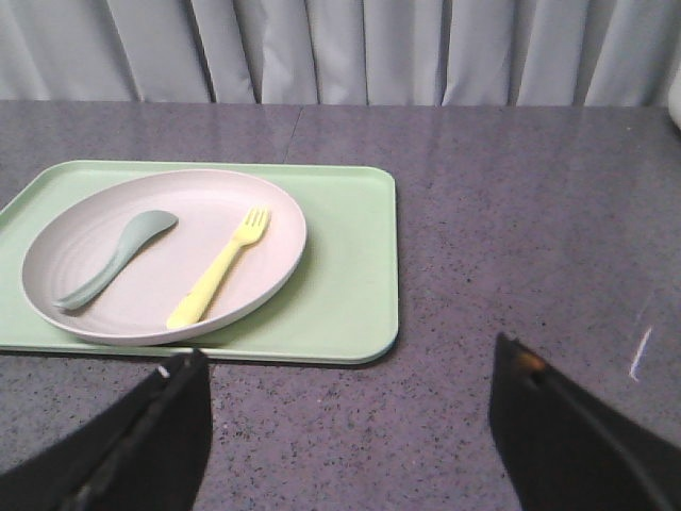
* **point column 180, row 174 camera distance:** 52 centimeters
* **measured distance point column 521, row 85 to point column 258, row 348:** 55 centimeters
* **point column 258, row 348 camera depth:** 38 centimeters
